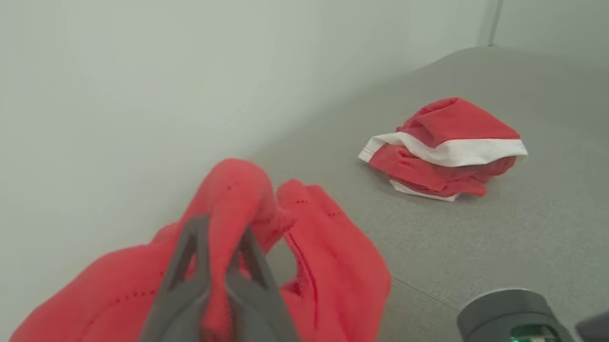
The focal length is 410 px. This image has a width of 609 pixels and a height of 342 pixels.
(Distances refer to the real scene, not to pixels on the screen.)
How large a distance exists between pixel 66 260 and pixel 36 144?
208 millimetres

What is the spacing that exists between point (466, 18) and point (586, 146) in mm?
1067

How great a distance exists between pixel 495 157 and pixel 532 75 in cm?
60.9

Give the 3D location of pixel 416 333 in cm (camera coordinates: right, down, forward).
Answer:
(11.8, 17.3, 44.8)

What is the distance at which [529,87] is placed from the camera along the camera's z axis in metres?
0.936

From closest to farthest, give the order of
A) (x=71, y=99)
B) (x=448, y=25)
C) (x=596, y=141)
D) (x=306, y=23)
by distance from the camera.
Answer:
(x=71, y=99), (x=596, y=141), (x=306, y=23), (x=448, y=25)

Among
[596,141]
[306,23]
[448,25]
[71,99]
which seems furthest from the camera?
[448,25]

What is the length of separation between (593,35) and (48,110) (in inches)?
65.94

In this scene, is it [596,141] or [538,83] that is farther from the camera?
[538,83]

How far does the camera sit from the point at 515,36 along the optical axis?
165.7 centimetres

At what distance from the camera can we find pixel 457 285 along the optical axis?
452 millimetres

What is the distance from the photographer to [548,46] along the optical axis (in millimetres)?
1595

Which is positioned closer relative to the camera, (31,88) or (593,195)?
(31,88)

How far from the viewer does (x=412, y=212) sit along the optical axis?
532 millimetres

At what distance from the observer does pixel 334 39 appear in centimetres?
99.1

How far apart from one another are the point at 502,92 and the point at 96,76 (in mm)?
773

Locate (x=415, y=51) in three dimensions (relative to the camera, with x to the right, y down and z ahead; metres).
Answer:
(0.344, -0.377, 1.398)

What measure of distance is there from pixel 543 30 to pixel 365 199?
1.384 metres

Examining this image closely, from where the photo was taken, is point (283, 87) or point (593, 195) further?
point (283, 87)

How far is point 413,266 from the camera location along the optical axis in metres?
0.473

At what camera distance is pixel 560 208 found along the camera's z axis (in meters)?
0.546

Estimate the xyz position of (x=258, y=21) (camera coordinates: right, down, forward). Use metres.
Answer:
(-0.085, -0.279, 0.771)

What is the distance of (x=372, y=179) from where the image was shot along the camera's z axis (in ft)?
1.933
